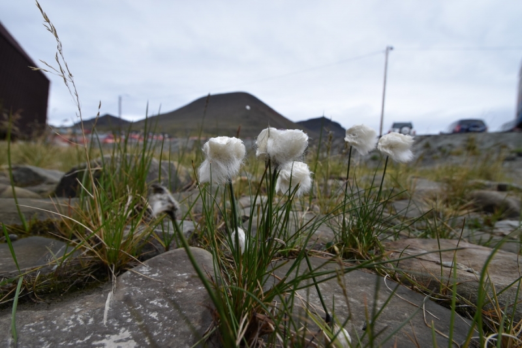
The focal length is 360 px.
<question>Is the flat stone at (x=369, y=298) at a shallower depth than the white cottongrass flower at (x=280, y=145)? Yes or no?</question>
<answer>no</answer>
<question>From where the camera is, is the flower stem at (x=346, y=192) the more distant one compared to the green grass blade at (x=14, y=311)? Yes or no?</question>
<answer>yes</answer>
<question>Range to the point at (x=86, y=281)? Reply in plain English.</question>
<answer>Depth: 38.9 centimetres.</answer>
<question>What's the range from the camera to the point at (x=368, y=248)? Reply in plain English.</question>
<answer>About 46.7 centimetres.</answer>
<question>Which is nearer in depth, the point at (x=95, y=266) or the point at (x=259, y=267)? Reply in plain English.</question>
<answer>The point at (x=259, y=267) is closest.</answer>
<question>Checking: how far is the flower stem at (x=346, y=192) from the point at (x=86, y=281)? Reply in plain English.</question>
<answer>Just about 32.2 centimetres.</answer>
